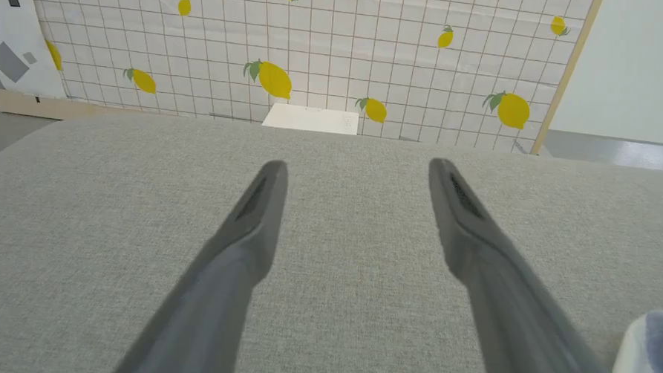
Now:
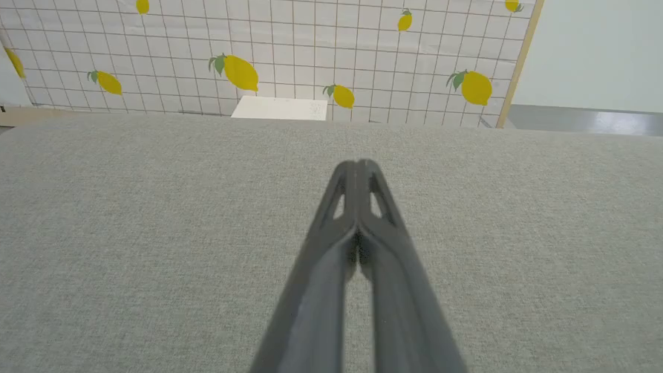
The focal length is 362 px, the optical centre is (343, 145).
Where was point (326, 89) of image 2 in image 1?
[358, 102]
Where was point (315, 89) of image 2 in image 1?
[347, 101]
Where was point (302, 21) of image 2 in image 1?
[341, 32]
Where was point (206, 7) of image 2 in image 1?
[247, 12]
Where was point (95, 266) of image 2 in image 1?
[141, 282]
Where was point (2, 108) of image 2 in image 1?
[37, 99]
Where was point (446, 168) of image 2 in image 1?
[506, 199]
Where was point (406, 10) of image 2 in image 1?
[448, 27]
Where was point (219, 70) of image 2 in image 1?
[253, 75]
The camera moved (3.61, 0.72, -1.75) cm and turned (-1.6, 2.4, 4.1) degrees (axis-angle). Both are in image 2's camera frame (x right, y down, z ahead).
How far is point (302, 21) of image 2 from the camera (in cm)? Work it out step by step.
Match in image 1: (341, 32)
Lens distortion: small
Without the rotation = (341, 32) rotated by (1.6, -2.4, -4.1) degrees = (317, 22)
Disparity in x = 317 − 302 = 15 px
Pixels from centre = 317 − 343 = -26 px
Depth = (focal length × move right − pixels from centre × move ahead) ÷ disparity = (362 × 3.61 − (-26) × (-1.75)) ÷ 15 = (1306.82 − 45.5) ÷ 15 = 1261.32 ÷ 15 = 84.1 cm
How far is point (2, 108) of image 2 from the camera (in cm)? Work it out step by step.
Match in image 1: (37, 99)
Lens distortion: too large to triangulate
Depth by eye ≈ 98.3 cm
